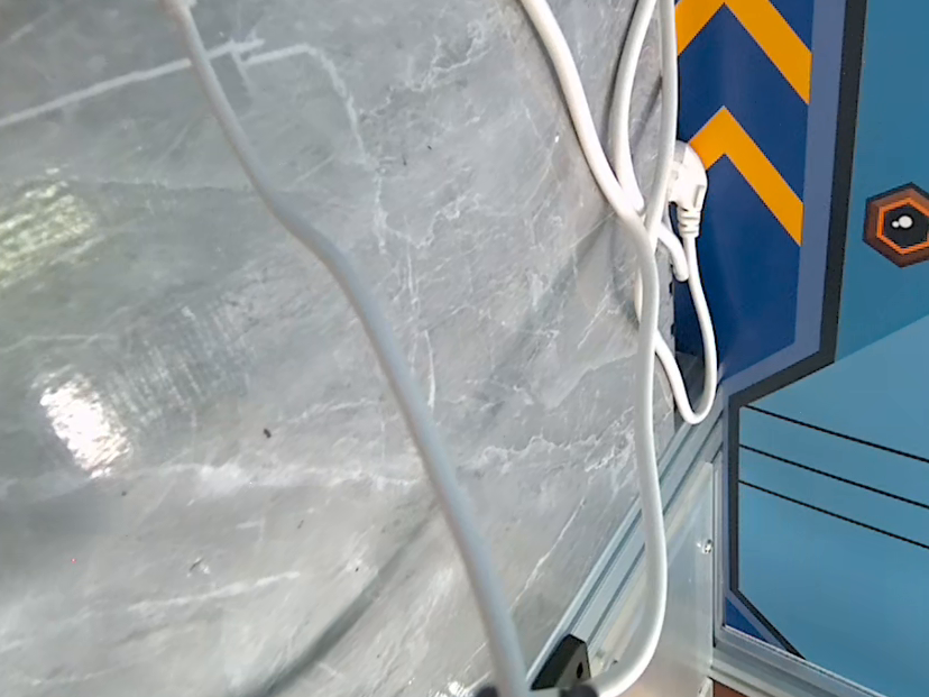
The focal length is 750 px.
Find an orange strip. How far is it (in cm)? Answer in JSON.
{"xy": [724, 144], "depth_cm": 45.8}
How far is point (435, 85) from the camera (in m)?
0.232
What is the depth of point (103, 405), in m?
0.163
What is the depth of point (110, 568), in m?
0.172
